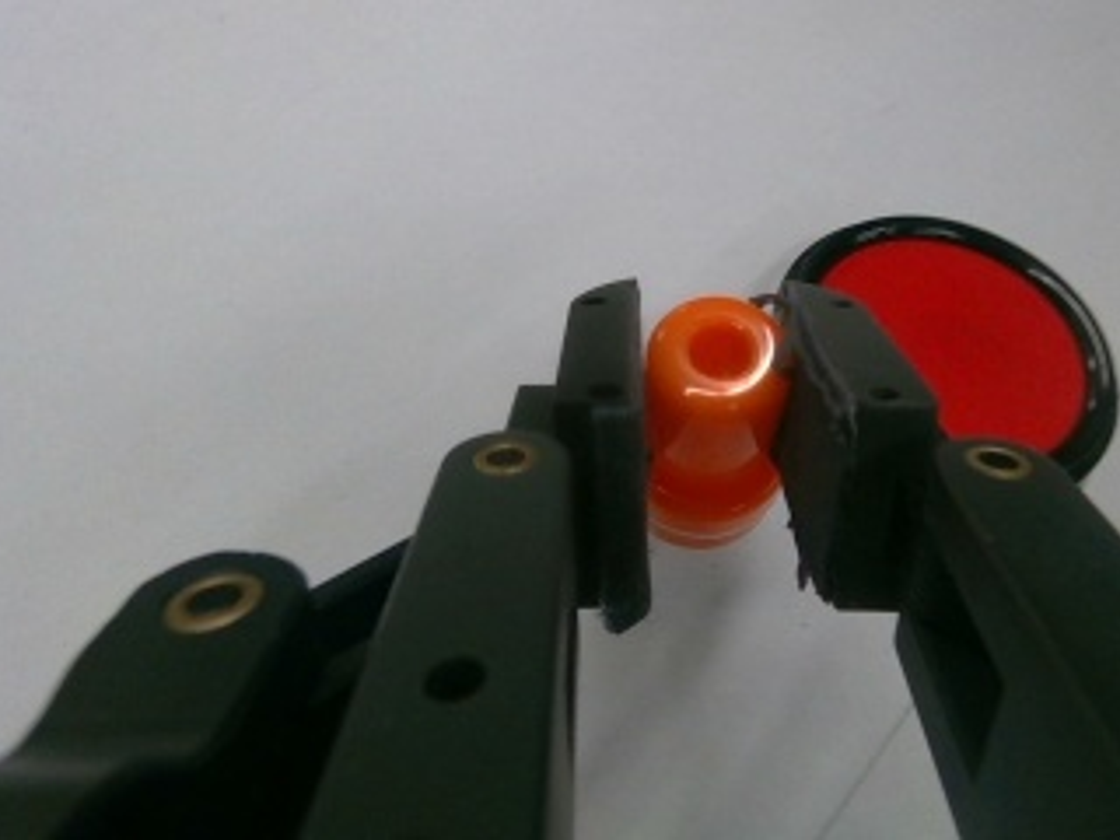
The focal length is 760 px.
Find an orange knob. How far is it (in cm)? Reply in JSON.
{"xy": [715, 390], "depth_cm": 10.0}
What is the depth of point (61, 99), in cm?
17.5
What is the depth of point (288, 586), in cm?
6.1
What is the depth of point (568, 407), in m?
0.081
